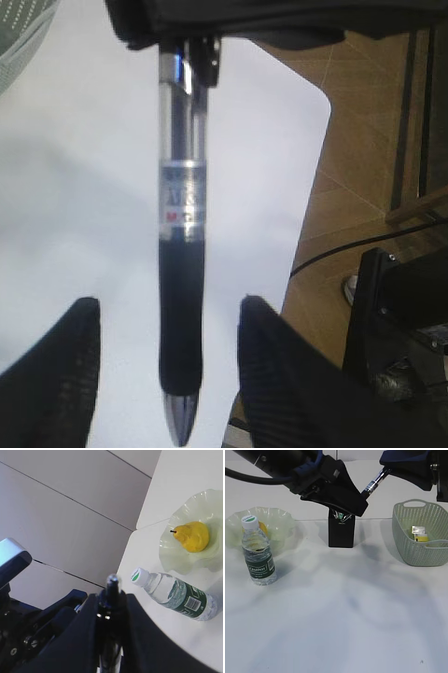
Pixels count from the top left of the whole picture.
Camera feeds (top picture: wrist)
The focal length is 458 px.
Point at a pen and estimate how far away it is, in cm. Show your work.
Location: (181, 280)
Edges: (159, 245), (204, 245)
Span in pixels = 204 − 159 = 45 px
Real span ≈ 1.0 cm
Distance from the camera = focal length × real span ÷ span in pixels = 458 × 1.0 ÷ 45 = 10.2 cm
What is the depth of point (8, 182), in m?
0.410
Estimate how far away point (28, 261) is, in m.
0.388
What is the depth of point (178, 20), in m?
0.087
